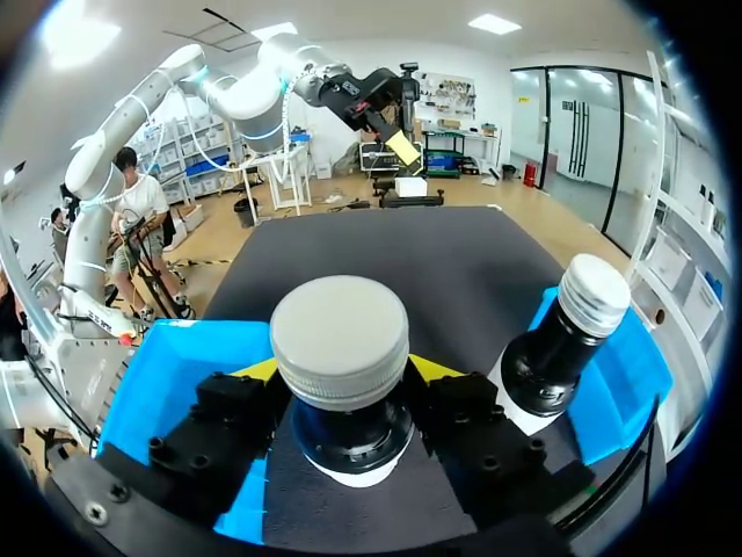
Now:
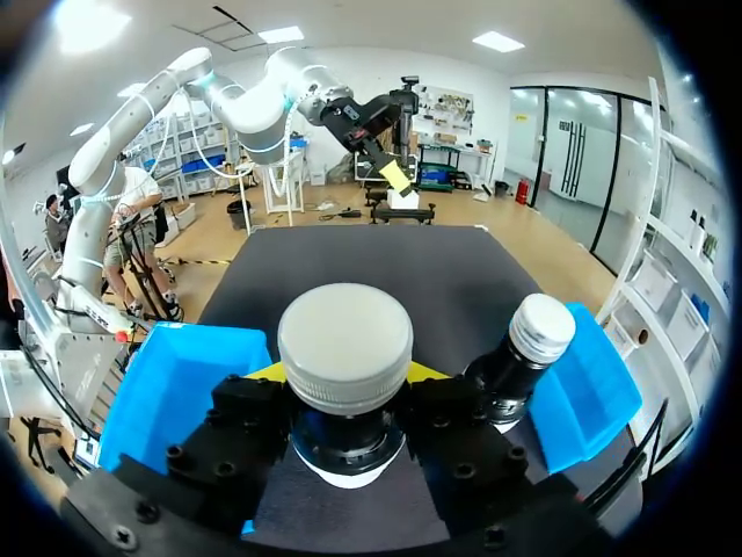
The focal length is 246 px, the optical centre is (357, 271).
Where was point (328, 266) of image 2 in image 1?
[338, 252]
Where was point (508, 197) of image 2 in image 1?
[516, 181]
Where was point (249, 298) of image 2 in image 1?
[255, 291]
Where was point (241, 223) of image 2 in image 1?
[249, 221]
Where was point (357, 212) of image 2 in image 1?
[366, 203]
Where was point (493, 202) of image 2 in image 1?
[501, 186]
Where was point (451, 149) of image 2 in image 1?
[456, 134]
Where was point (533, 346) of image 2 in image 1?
[591, 315]
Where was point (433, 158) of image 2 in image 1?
[438, 144]
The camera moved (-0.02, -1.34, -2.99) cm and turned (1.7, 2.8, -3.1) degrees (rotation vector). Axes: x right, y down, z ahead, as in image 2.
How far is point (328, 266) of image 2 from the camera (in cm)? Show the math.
Match in image 1: (338, 252)
Lens distortion: small
Corrected for the turn = (338, 252) rotated by (-1.7, -2.8, 3.1) degrees = (327, 258)
Shift in y = 258 − 266 = -8 px, too small to triangulate
Depth ≈ 49.8 cm
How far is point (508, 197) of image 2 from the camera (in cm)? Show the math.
Match in image 1: (516, 181)
Lens distortion: too large to triangulate
Depth ≈ 363.0 cm
